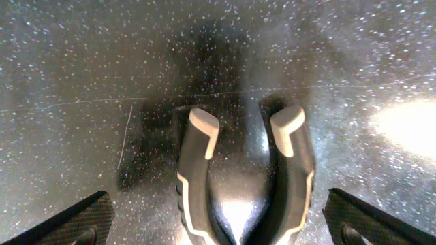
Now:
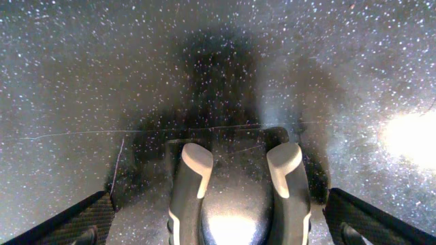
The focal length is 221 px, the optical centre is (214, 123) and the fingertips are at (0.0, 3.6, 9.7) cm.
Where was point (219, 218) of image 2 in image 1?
[225, 184]
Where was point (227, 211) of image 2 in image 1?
[232, 178]
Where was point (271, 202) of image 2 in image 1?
[275, 167]
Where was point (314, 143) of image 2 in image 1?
[315, 108]
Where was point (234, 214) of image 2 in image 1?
[239, 180]
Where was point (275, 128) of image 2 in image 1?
[278, 93]
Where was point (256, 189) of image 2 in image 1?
[260, 155]
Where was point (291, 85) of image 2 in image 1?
[293, 50]
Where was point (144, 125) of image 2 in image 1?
[152, 92]
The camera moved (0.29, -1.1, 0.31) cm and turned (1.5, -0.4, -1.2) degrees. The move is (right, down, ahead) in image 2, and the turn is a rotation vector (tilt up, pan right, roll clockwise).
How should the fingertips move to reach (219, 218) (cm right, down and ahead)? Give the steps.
In image 1: (225, 184)
Lens distortion: small
Without the rotation = (225, 184) rotated by (-1.5, 0.4, 1.2) degrees = (225, 191)
Parallax in y = 191 - 218 = -27 px
Pixels from centre = 191 - 123 = 68 px
Depth = (focal length × move down - pixels from centre × move ahead) / parallax = (221 × (-1.1) - 68 × 0.31) / (-27) = (-243.1 - 21.08) / (-27) = -264.18 / (-27) = 9.8 cm
Right of the camera = (x - centre x) × depth / focal length = (219 - 214) × 9.8 / 221 = 0.2 cm
Down from the camera = (y - centre y) × depth / focal length = (218 - 123) × 9.8 / 221 = 4.2 cm
From the fingertips = (right, down, depth) - fingertips = (0.2, 4.2, 9.8) - (0.0, 3.6, 9.7) = (0.2, 0.6, 0.1) cm
Between the fingers? yes
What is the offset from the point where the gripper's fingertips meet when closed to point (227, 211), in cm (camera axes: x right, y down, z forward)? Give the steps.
In image 1: (232, 178)
Lens distortion: small
Without the rotation = (232, 178) rotated by (-1.5, 0.4, 1.2) degrees = (232, 185)
Parallax in y = 185 - 211 = -26 px
Pixels from centre = 185 - 123 = 62 px
Depth = (focal length × move down - pixels from centre × move ahead) / parallax = (221 × (-1.1) - 62 × 0.31) / (-26) = (-243.1 - 19.22) / (-26) = -262.32 / (-26) = 10.1 cm
Right of the camera = (x - centre x) × depth / focal length = (227 - 214) × 10.1 / 221 = 0.6 cm
Down from the camera = (y - centre y) × depth / focal length = (211 - 123) × 10.1 / 221 = 4.0 cm
From the fingertips = (right, down, depth) - fingertips = (0.6, 4.0, 10.1) - (0.0, 3.6, 9.7) = (0.6, 0.4, 0.4) cm
Between the fingers? yes
